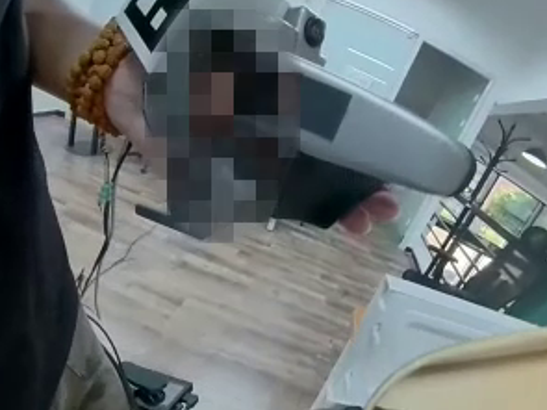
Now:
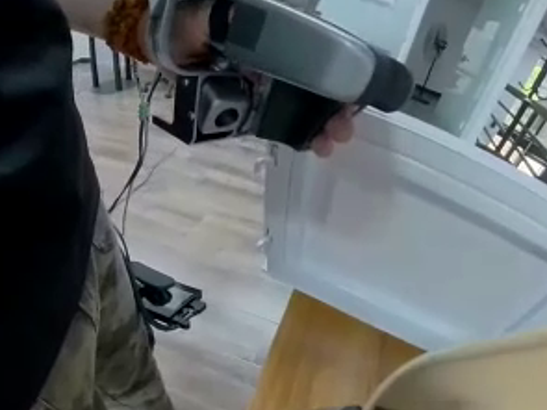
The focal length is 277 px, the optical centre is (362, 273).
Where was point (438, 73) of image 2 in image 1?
hidden
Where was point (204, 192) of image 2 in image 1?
[183, 275]
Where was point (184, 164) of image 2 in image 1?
[162, 244]
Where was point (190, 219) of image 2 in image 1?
[170, 302]
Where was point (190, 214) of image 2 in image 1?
[170, 296]
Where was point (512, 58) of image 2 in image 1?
hidden
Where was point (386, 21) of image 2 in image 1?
hidden
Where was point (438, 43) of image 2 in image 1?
hidden
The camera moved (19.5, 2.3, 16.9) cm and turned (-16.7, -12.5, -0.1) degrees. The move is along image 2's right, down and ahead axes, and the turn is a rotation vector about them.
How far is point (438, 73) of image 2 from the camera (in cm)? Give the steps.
Match in image 1: hidden, so can't triangulate
Estimated depth ≈ 316.5 cm
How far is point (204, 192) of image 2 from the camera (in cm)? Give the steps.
Match in image 1: (183, 275)
Lens distortion: too large to triangulate
Estimated depth ≈ 148.1 cm
